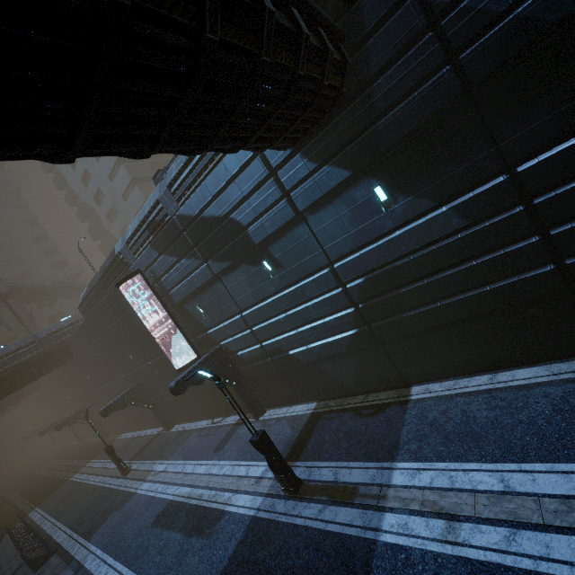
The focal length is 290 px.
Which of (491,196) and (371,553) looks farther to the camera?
(491,196)

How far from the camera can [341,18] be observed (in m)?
8.27

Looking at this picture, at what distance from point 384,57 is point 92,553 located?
78.5ft

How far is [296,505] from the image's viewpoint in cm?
972

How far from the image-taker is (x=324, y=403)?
14.3 meters

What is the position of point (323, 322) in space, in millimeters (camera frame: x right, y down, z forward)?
(1584, 1545, 12516)

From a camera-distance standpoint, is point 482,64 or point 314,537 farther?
point 314,537

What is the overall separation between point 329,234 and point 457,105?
524cm

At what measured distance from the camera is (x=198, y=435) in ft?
65.8

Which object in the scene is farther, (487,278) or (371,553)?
(487,278)

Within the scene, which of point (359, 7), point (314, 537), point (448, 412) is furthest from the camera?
point (448, 412)

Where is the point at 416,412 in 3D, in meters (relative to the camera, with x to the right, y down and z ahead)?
(4.63, 4.50, 10.33)

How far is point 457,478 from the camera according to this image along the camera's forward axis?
7.48m

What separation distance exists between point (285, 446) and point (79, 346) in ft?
84.3

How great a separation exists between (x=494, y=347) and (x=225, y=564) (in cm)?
1127

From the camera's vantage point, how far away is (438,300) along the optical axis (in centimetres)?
993

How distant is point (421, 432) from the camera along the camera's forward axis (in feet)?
30.9

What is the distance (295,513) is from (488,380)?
7.84 meters

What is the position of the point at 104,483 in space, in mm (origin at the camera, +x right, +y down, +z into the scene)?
(-14010, 15043, 22031)

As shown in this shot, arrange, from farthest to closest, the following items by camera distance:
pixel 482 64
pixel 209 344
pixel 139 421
1. pixel 139 421
2. pixel 209 344
3. pixel 482 64

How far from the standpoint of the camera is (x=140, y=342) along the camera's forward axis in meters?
22.2

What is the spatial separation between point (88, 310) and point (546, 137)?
3030cm

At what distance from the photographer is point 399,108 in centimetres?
814
